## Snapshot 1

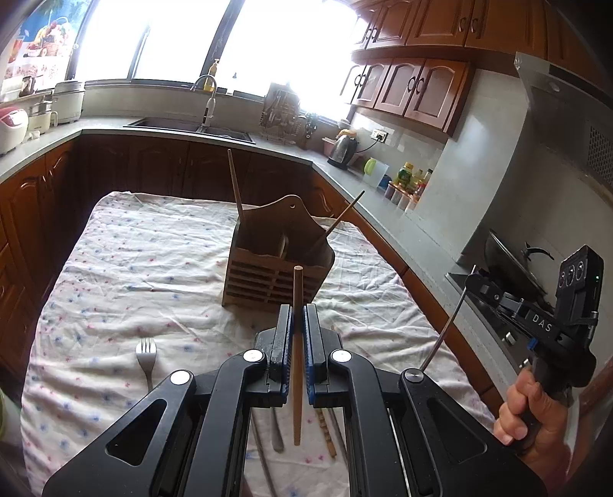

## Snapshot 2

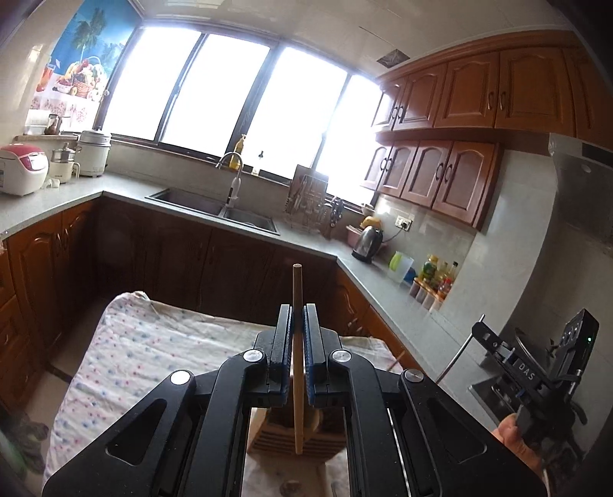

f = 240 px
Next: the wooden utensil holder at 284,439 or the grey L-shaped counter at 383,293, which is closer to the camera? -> The wooden utensil holder, by the look of it.
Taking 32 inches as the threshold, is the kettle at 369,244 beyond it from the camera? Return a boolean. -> True
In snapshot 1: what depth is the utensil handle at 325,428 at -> I'd estimate 9.7 inches.
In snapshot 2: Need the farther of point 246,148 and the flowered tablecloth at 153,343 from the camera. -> Point 246,148 is deeper.
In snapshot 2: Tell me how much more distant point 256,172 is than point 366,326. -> It's 29.7 inches farther away.
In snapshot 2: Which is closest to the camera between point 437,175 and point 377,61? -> The closer one is point 437,175.
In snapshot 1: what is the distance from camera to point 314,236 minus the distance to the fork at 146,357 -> It's 5.6 inches deeper.
